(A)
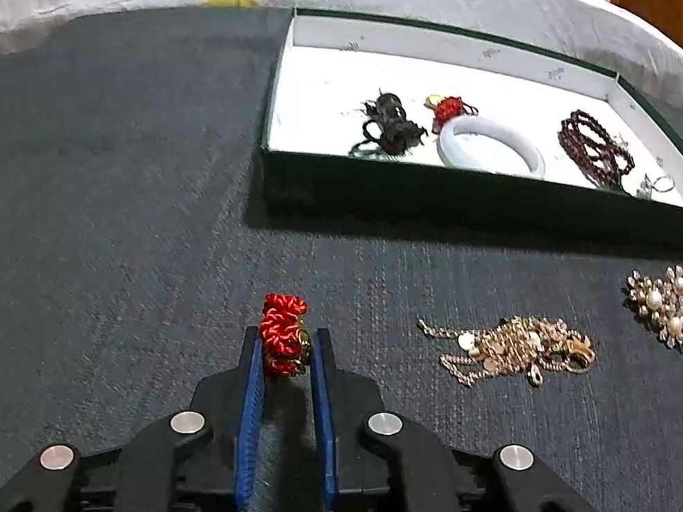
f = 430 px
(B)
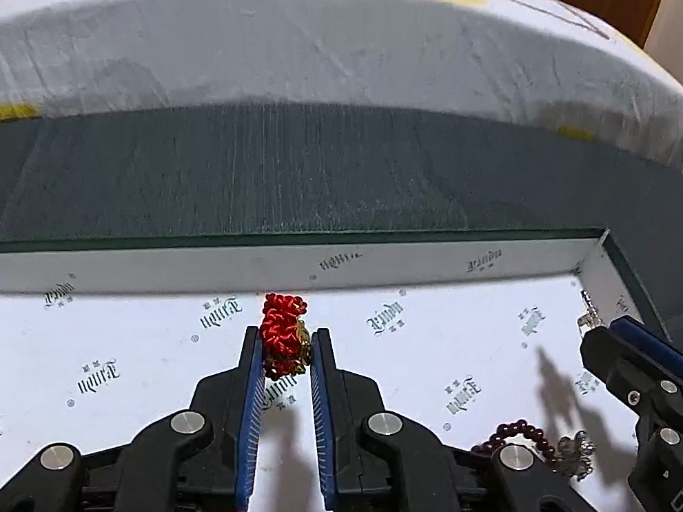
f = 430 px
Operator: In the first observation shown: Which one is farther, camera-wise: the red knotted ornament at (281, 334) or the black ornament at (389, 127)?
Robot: That's the black ornament.
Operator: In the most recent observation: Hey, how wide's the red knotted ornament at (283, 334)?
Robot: It measures about 1.4 centimetres.
